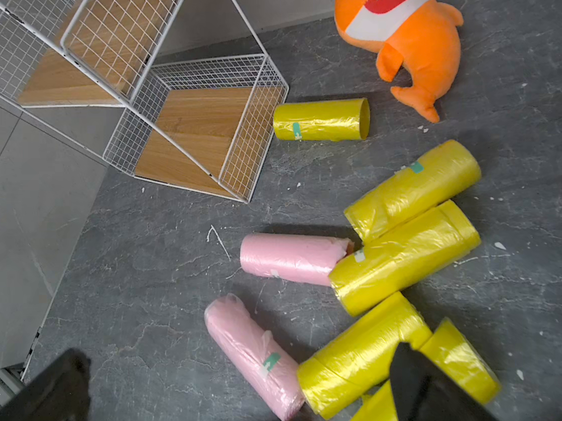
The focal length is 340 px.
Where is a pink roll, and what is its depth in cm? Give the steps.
Pixel: (266, 366)
Edges: (239, 370), (274, 341)
Span in the image = √((274 - 239)² + (370 - 341)²) = 45 px
Real span ≈ 5.0 cm
Distance from the camera = focal length × real span / span in the image = 340 × 5.0 / 45 = 37.8 cm
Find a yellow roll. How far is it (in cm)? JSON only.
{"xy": [444, 171], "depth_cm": 34.7}
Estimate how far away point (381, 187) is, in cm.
37.4
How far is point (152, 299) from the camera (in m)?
0.540
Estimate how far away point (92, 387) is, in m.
0.530
